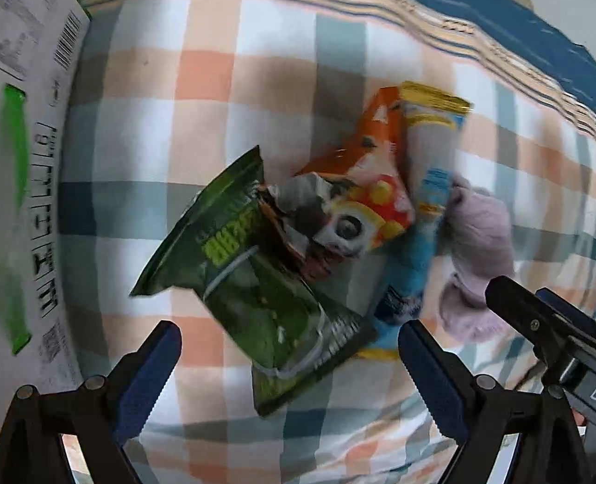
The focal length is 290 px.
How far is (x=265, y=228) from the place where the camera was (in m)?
0.127

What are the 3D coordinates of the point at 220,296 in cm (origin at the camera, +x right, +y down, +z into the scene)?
(-3.3, 2.4, 11.8)

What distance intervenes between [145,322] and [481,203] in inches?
8.78

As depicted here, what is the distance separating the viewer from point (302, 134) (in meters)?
0.136

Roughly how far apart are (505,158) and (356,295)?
0.158 metres

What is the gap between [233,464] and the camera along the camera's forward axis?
0.169 m

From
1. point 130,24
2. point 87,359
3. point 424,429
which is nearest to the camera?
point 130,24

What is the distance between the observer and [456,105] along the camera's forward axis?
0.145 m

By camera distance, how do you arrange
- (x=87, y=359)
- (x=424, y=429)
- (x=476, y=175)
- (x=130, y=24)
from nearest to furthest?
(x=130, y=24) → (x=87, y=359) → (x=476, y=175) → (x=424, y=429)

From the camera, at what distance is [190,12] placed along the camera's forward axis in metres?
0.107

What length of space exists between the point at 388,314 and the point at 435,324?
58mm

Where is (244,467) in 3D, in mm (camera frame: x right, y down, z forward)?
(-41, 181, 172)

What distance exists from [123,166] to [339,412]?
207mm

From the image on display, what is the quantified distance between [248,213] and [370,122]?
0.266 ft

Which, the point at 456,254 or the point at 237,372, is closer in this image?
the point at 237,372

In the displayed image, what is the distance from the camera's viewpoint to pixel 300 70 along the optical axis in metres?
0.128

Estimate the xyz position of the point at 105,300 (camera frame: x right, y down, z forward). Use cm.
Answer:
(-10.4, 3.2, 12.7)

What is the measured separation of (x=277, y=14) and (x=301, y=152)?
0.083m

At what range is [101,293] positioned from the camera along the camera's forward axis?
0.411 ft

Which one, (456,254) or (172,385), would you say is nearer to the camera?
(172,385)

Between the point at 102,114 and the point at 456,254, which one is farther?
the point at 456,254

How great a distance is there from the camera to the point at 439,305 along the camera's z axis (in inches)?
7.36

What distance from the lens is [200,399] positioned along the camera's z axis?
0.486 feet
